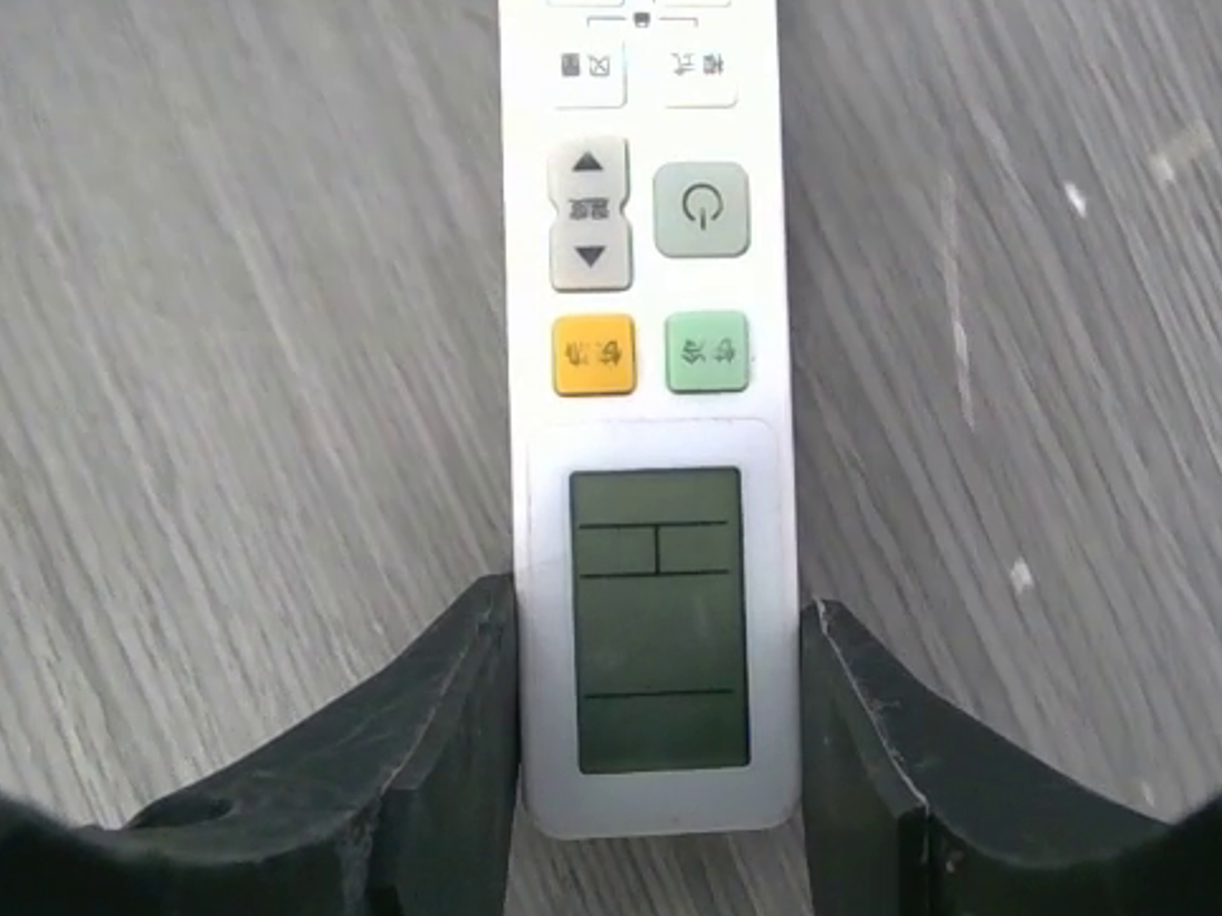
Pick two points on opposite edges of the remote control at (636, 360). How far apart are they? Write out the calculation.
True span ≈ 3.5 cm
Edge pixels: (508, 364), (792, 356)
Span in pixels = √((792 - 508)² + (364 - 356)²) = 284 px
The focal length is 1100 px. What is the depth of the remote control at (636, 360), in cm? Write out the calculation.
Distance from the camera = focal length × true span / span in pixels = 1100 × 3.5 / 284 = 13.6 cm
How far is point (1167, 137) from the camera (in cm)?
16.1
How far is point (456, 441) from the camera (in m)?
0.153
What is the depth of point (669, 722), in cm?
13.3
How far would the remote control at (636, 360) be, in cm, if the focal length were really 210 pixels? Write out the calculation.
Distance from the camera = focal length × true span / span in pixels = 210 × 3.5 / 284 = 2.6 cm
